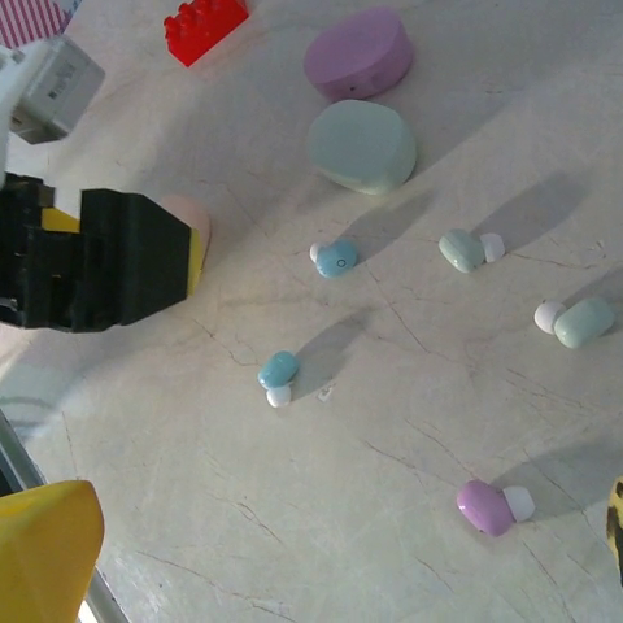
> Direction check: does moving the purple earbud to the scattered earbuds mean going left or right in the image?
left
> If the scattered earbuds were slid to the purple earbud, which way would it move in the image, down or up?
down
